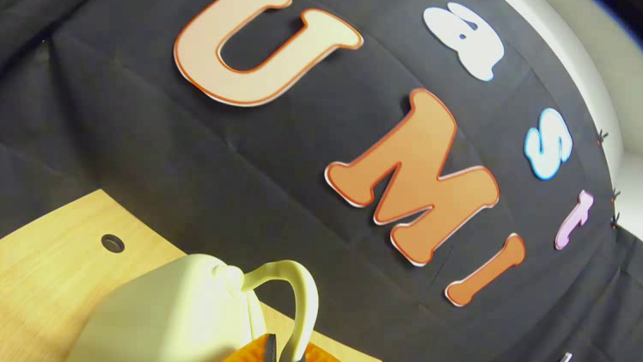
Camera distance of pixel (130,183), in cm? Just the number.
55.5

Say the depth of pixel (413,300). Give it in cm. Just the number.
70.0

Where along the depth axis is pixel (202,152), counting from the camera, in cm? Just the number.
55.7

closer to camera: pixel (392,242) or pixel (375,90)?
pixel (375,90)

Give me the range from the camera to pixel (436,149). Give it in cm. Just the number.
58.9

